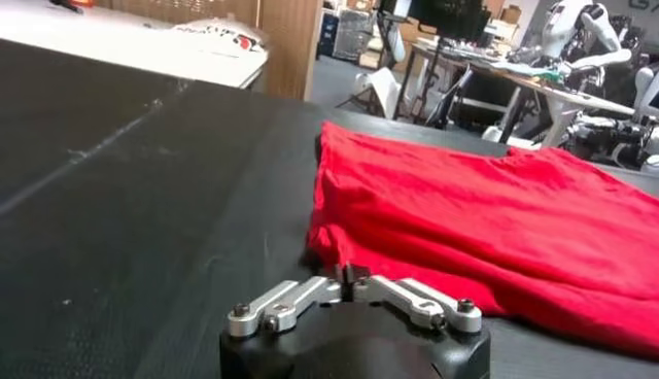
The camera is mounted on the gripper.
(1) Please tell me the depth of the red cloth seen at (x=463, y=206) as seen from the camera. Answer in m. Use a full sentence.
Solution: The camera's distance to the red cloth seen at (x=463, y=206) comes out to 0.355 m.
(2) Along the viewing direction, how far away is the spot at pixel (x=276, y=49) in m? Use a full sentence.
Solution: Relative to the camera, the spot at pixel (x=276, y=49) sits at a depth of 1.111 m.
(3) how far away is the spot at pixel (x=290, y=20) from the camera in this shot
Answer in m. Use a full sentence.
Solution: The estimated depth of the spot at pixel (x=290, y=20) from the camera is 1.004 m.
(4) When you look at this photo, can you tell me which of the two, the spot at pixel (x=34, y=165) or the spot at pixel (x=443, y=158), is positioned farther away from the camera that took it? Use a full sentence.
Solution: Comparing the spot at pixel (x=34, y=165) with the spot at pixel (x=443, y=158), the object at greater depth is the spot at pixel (x=443, y=158).
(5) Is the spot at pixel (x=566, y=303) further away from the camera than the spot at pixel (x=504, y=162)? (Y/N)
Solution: N
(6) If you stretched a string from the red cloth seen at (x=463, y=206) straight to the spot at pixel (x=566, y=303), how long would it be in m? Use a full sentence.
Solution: Going straight from the red cloth seen at (x=463, y=206) to the spot at pixel (x=566, y=303) covers 0.142 m.
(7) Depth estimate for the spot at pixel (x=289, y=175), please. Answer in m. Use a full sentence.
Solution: From the lens, the spot at pixel (x=289, y=175) is about 0.344 m away.
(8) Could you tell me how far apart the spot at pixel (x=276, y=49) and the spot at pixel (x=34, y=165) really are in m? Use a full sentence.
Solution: Taking depth into account, the spot at pixel (x=276, y=49) and the spot at pixel (x=34, y=165) are 0.954 m apart.
